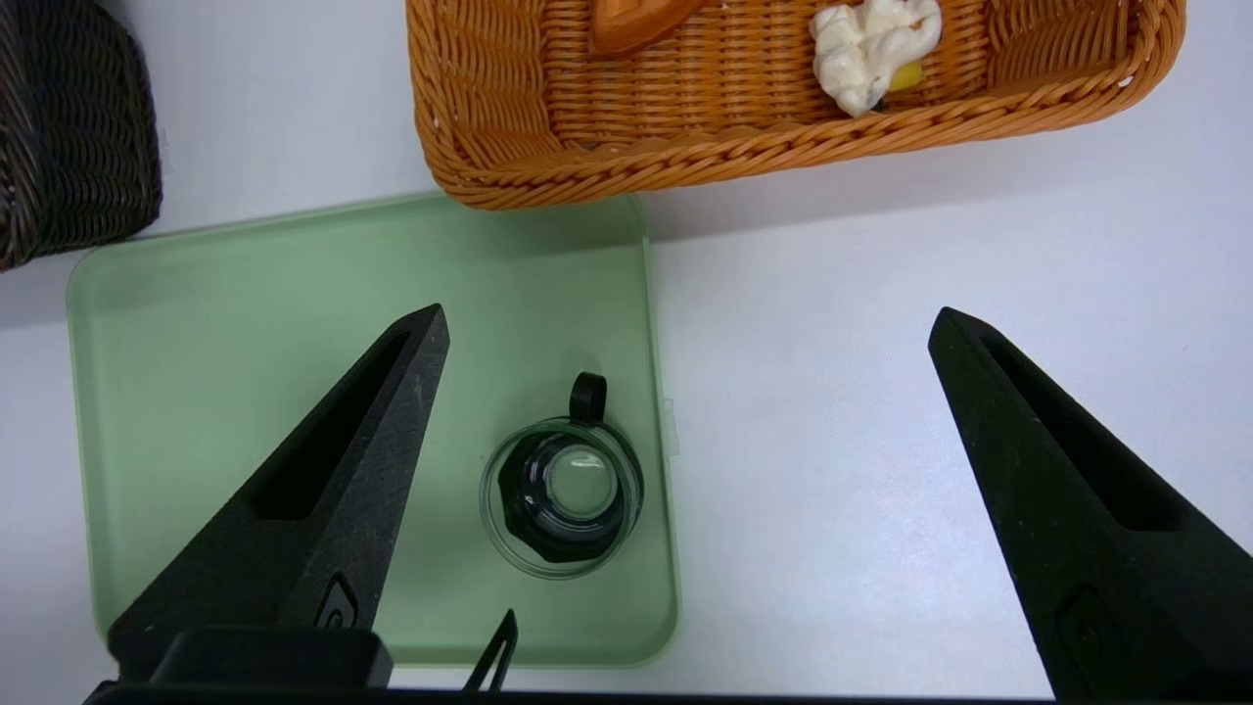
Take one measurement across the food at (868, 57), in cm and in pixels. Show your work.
Actual size ≈ 4.8 cm
Opposite edges: (815, 62), (927, 53)
Size in the image = sqrt((927 - 815)^2 + (62 - 53)^2) = 112 px
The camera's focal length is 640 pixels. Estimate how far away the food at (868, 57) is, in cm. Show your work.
Distance from the camera = focal length * actual size / size in the image = 640 * 4.8 / 112 = 27.4 cm
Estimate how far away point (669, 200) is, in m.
0.35
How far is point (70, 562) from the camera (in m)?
0.42
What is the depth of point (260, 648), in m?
0.06
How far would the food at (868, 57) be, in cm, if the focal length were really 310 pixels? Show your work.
Distance from the camera = focal length * actual size / size in the image = 310 * 4.8 / 112 = 13.3 cm
